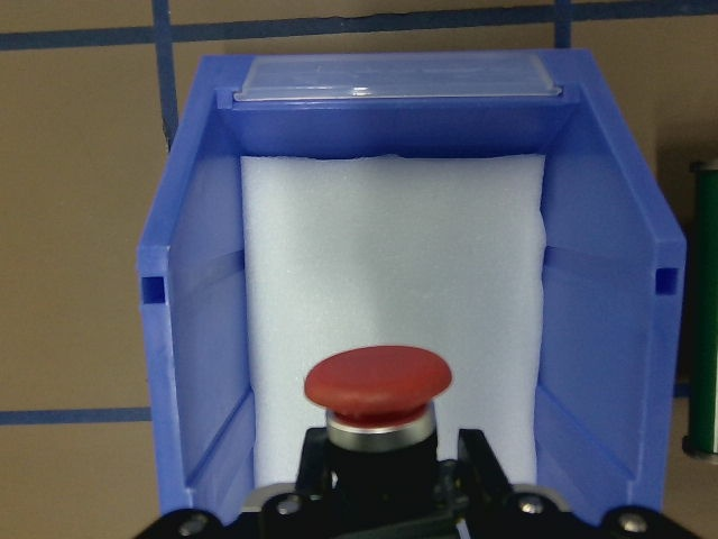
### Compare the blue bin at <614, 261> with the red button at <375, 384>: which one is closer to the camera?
The red button

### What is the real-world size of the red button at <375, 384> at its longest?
Around 0.039 m

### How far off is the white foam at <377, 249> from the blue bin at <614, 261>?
Around 0.126 m

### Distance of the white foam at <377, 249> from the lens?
Around 0.300 m

